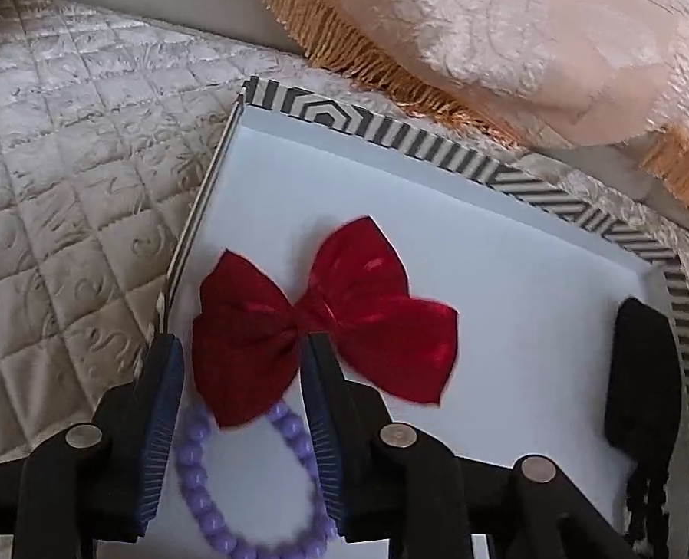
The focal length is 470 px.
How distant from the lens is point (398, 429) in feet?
0.28

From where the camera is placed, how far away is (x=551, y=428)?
0.23m

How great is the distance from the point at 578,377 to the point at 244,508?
0.20 metres

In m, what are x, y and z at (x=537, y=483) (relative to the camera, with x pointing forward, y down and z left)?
(0.073, 0.036, -0.036)

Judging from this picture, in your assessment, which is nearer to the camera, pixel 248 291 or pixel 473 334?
pixel 248 291

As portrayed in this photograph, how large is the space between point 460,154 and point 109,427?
0.735 feet

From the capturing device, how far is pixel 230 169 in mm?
226

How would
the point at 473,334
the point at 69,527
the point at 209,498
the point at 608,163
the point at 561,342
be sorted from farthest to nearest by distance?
the point at 608,163 → the point at 561,342 → the point at 473,334 → the point at 209,498 → the point at 69,527

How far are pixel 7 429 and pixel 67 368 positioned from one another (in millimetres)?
37

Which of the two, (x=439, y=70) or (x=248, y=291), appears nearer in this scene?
(x=248, y=291)

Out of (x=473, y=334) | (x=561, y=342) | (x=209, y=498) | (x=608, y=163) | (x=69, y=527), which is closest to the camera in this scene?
(x=69, y=527)

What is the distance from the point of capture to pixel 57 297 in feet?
0.57

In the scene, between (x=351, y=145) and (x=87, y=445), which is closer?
(x=87, y=445)

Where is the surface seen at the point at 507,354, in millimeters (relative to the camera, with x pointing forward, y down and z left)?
(236, 40, -86)

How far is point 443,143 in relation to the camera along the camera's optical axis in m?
0.24

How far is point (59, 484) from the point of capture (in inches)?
2.37

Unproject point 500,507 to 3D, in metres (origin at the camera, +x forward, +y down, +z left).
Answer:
(0.075, 0.041, -0.030)

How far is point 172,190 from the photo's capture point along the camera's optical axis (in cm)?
21.7

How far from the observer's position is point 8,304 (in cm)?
16.2

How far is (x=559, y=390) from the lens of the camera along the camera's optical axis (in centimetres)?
23.9

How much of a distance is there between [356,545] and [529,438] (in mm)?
103

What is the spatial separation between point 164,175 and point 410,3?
0.16 metres

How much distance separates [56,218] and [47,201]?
0.038ft
